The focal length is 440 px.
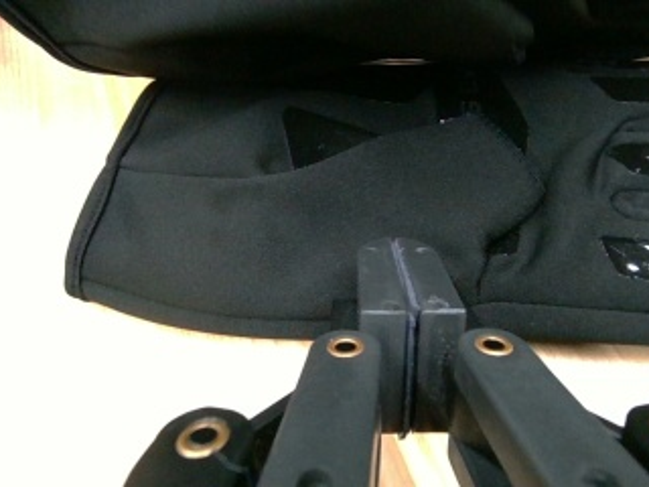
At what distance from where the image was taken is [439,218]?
129 millimetres

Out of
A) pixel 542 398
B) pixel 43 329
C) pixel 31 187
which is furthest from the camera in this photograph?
pixel 31 187

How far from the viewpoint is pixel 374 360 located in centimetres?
6.5

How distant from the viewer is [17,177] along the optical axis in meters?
0.161

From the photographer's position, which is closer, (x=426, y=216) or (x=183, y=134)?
(x=426, y=216)

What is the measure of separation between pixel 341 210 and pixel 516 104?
89 millimetres

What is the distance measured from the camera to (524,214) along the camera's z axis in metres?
0.130

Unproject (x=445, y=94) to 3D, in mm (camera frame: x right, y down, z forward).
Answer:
(48, -59, 171)

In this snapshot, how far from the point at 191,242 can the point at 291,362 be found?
1.92 inches

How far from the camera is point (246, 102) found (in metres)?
0.173

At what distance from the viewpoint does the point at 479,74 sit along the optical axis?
176mm

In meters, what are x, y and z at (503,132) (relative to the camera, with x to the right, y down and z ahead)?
(0.067, -0.041, 0.159)

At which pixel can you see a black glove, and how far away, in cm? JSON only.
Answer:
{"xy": [313, 222], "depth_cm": 13.1}

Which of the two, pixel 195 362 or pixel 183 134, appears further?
pixel 183 134

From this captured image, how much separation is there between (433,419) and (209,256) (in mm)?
74

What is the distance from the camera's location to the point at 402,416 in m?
0.078

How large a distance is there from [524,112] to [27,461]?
7.39 inches

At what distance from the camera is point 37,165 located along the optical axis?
6.43 inches
